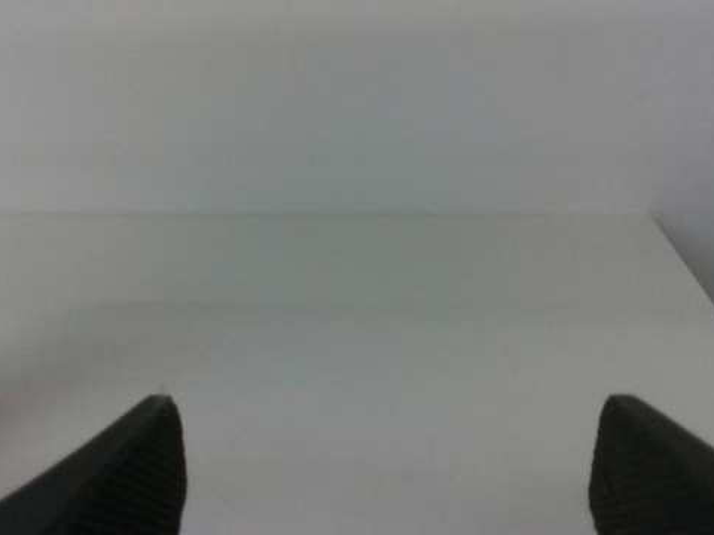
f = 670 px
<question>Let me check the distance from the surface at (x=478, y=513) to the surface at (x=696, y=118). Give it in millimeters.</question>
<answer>around 438 millimeters</answer>
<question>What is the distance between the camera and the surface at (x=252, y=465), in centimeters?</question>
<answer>around 36.0 centimeters</answer>
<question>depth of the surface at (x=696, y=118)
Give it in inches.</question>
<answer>around 23.5 inches</answer>
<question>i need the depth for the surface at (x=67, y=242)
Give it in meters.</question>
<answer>around 0.591 meters</answer>
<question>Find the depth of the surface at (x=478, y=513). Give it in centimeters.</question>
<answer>around 33.1 centimeters</answer>
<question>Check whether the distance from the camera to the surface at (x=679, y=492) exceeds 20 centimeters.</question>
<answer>no</answer>
